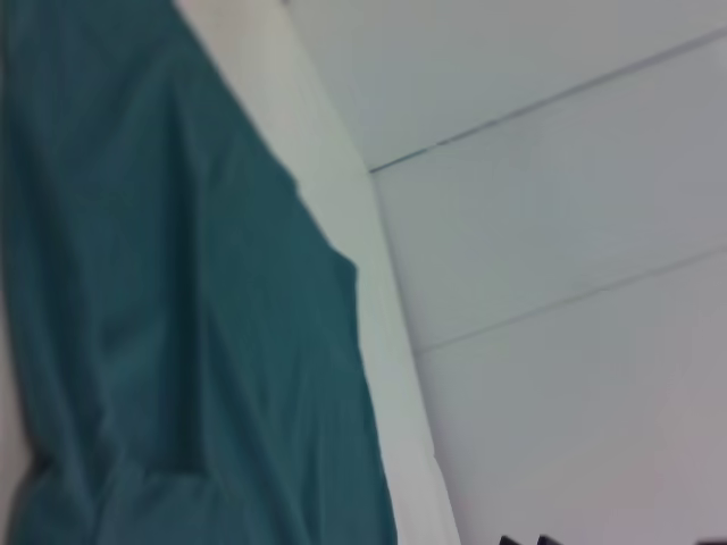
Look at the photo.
less depth (pixel (x=291, y=514) vs the pale tiled floor at (x=568, y=227)): Pixel (x=291, y=514)
3D distance between the pale tiled floor at (x=568, y=227) and pixel (x=291, y=514): 81.6 centimetres
distance between pixel (x=431, y=111) and pixel (x=576, y=430): 57.6 centimetres
closest between pixel (x=139, y=210) and pixel (x=576, y=430): Pixel (x=139, y=210)
depth of pixel (x=650, y=206): 106.3 centimetres
pixel (x=650, y=206) distance from pixel (x=33, y=41): 94.3 centimetres
proximity winner pixel (x=33, y=41) vs pixel (x=431, y=111): Pixel (x=33, y=41)
estimated depth of pixel (x=577, y=402): 96.9 centimetres
